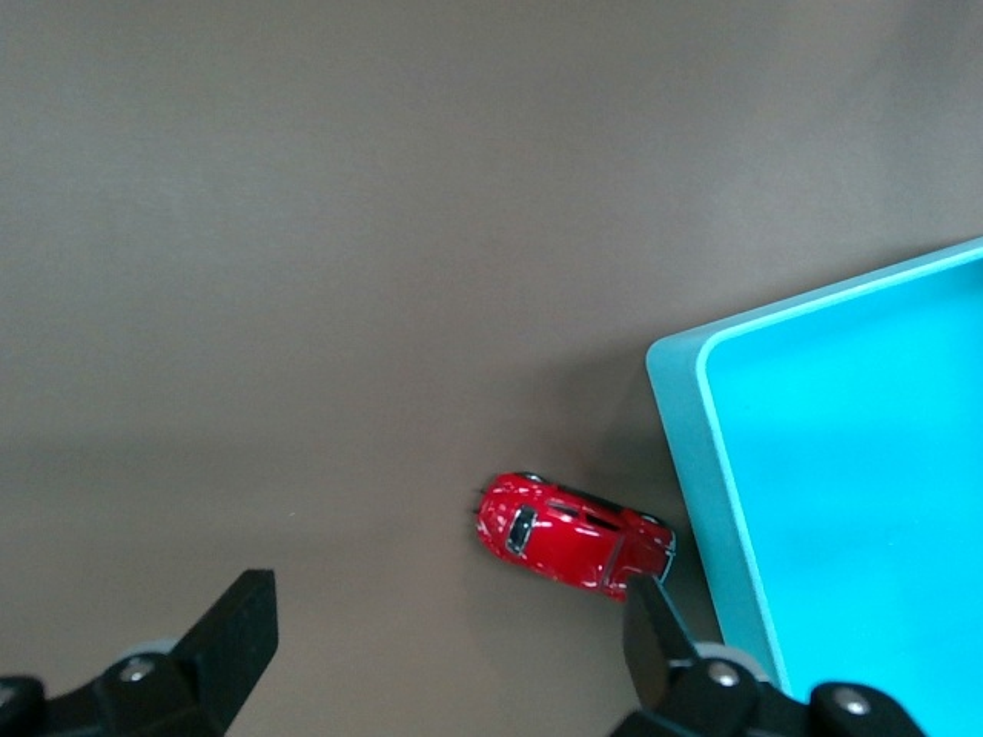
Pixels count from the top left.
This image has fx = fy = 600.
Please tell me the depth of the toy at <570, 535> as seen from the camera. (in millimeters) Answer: 304 millimeters, roughly.
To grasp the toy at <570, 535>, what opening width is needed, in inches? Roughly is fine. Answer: Roughly 2 inches.
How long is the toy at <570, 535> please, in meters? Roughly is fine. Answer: Somewhere around 0.11 meters.
